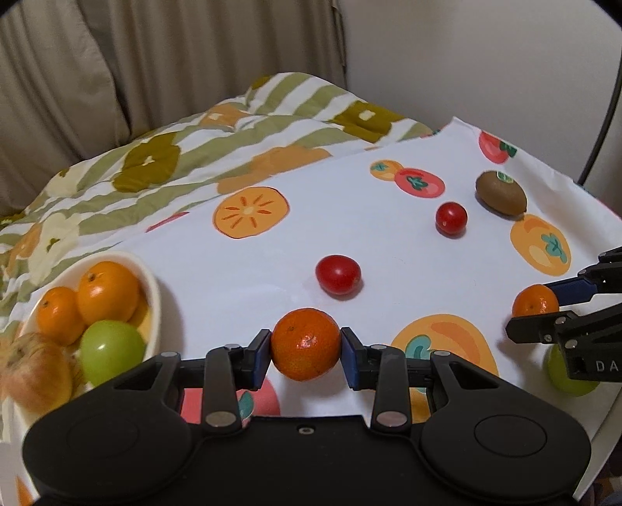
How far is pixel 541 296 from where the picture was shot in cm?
14.5

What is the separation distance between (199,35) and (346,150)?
88.3 centimetres

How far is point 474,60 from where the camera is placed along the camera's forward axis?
58.9 centimetres

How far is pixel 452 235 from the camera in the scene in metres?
0.26

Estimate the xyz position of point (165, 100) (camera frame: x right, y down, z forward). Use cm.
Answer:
(-60.6, -72.7, 98.6)

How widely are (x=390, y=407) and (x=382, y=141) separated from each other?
0.77 metres

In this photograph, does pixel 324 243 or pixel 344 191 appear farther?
pixel 344 191

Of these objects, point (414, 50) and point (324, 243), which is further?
point (414, 50)

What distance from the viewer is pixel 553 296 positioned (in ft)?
0.47

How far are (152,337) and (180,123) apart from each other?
114.8cm

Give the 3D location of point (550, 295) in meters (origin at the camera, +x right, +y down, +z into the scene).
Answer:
(0.164, 0.017, 0.143)

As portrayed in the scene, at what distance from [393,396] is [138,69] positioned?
1.34m

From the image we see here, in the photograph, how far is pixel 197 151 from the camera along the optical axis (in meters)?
0.73

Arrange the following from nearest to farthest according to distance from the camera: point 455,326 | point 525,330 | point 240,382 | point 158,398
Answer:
point 158,398 → point 240,382 → point 525,330 → point 455,326

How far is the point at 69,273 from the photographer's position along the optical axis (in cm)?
23.5

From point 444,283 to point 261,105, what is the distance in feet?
3.37

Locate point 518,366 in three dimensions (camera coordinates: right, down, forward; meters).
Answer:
(0.159, 0.073, 0.166)

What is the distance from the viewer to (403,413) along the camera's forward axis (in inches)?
2.51

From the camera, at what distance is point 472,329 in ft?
0.63

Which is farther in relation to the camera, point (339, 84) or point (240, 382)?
point (339, 84)

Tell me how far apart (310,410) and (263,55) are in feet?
4.56

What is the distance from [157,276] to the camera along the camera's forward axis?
0.26m

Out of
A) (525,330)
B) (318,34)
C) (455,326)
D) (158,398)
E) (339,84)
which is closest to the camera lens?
(158,398)
